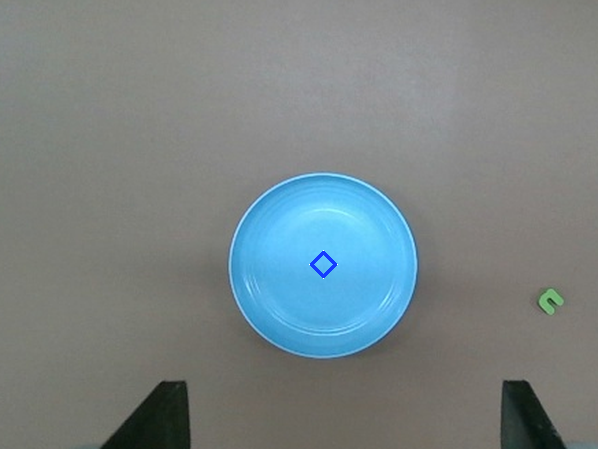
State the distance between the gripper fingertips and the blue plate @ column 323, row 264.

419 mm

